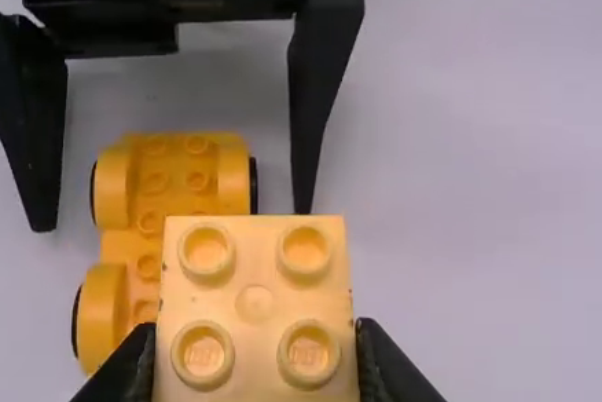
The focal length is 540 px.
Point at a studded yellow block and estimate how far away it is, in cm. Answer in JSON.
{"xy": [256, 377], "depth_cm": 8.2}
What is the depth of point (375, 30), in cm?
26.8
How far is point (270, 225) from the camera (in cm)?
9.4
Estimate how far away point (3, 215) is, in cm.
21.4
